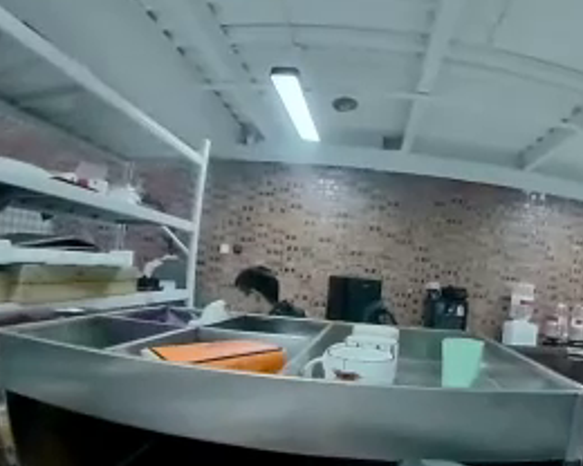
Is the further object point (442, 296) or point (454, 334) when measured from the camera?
point (442, 296)

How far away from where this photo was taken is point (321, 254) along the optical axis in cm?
380.6

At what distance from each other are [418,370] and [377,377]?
0.322 metres

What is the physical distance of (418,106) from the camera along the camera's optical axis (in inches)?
110.49

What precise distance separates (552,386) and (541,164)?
13.819ft

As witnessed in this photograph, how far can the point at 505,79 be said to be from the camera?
235.8cm

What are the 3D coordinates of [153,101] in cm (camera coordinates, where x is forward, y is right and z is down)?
(274.6, -111.6, -104.9)

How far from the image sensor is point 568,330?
2.939 metres

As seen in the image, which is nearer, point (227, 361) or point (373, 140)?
point (227, 361)

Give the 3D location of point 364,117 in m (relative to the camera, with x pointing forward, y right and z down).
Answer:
(3.553, 0.726, -1.252)

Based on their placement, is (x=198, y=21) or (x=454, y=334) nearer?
(x=454, y=334)

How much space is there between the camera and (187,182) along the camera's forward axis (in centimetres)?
427.3

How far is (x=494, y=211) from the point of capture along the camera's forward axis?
3.492 meters

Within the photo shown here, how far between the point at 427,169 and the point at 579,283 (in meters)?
2.401

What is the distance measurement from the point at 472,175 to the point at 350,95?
67.50 inches

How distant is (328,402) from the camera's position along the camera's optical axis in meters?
0.273

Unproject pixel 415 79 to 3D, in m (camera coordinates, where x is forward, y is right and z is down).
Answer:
(2.703, 0.983, -1.354)

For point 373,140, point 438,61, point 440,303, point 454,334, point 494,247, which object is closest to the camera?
point 454,334

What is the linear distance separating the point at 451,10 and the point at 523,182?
2707 mm

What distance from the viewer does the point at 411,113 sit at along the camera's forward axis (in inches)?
116.12

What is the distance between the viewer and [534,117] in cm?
260.8

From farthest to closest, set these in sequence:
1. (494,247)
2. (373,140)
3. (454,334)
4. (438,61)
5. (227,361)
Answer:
1. (373,140)
2. (494,247)
3. (438,61)
4. (454,334)
5. (227,361)

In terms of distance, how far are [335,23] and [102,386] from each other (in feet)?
8.399
